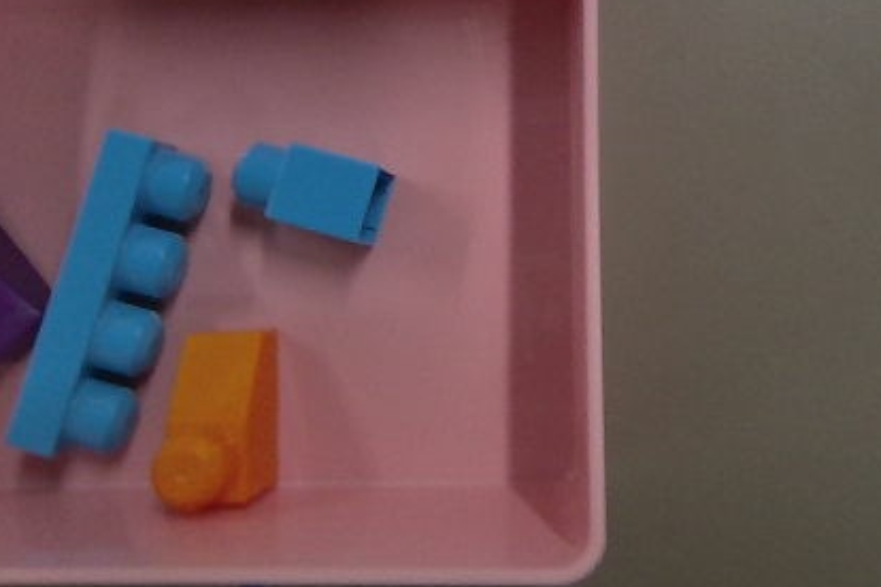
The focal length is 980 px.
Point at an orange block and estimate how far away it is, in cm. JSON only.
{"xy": [218, 458], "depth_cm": 35.6}
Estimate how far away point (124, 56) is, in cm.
42.6
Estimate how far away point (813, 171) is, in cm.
41.2
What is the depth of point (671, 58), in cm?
42.0
